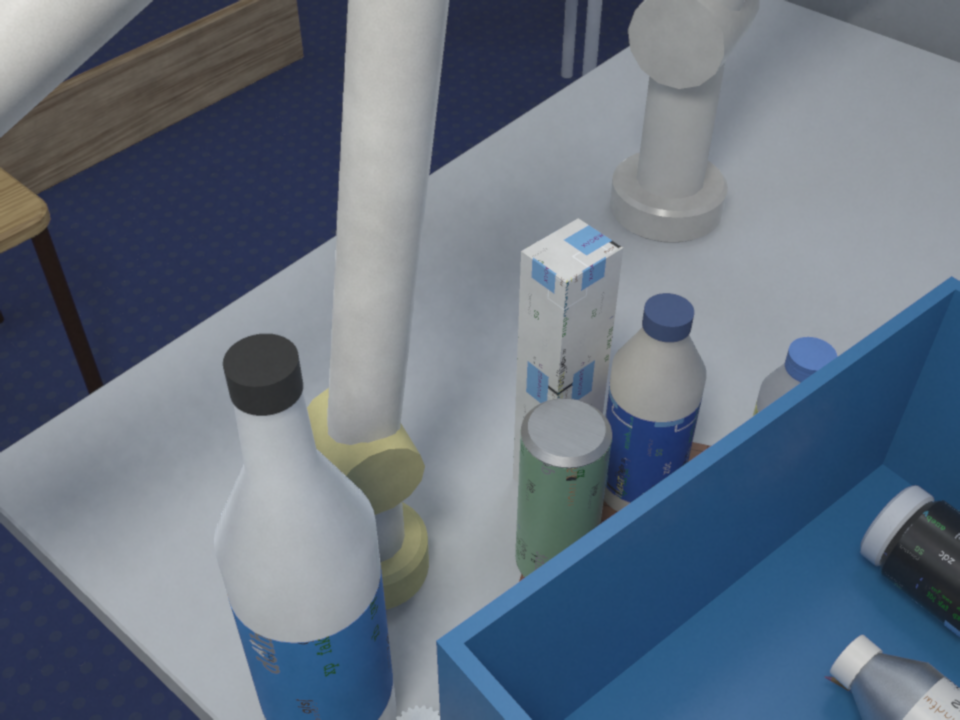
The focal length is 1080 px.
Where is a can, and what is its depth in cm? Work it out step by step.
Position in the image: (559, 478)
Edge pixels: (518, 486), (604, 490)
Span in pixels = √((604 - 518)² + (490 - 486)²) = 86 px
Physical span ≈ 5.1 cm
Distance from the camera = focal length × physical span / span in pixels = 1080 × 5.1 / 86 = 64.0 cm
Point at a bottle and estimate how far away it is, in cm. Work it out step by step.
Position in the image: (653, 400)
Edge pixels: (608, 397), (699, 409)
Span in pixels = √((699 - 608)² + (409 - 397)²) = 92 px
Physical span ≈ 5.7 cm
Distance from the camera = focal length × physical span / span in pixels = 1080 × 5.7 / 92 = 66.9 cm
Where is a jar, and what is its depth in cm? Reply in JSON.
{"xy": [919, 552], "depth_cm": 65.9}
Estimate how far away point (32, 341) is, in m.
2.048
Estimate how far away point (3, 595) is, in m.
1.654
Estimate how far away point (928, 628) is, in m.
0.681
